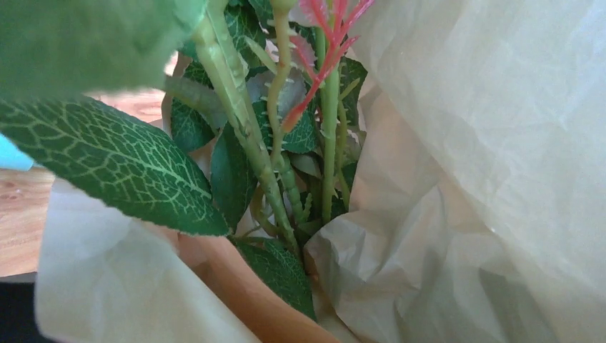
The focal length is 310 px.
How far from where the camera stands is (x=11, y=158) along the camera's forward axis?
249 millimetres

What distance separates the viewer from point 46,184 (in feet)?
0.909

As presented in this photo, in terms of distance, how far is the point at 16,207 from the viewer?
10.06 inches

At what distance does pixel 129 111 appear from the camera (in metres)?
0.371

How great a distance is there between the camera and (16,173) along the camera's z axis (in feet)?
0.864

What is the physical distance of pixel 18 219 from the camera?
254mm

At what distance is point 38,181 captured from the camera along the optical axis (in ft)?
0.896
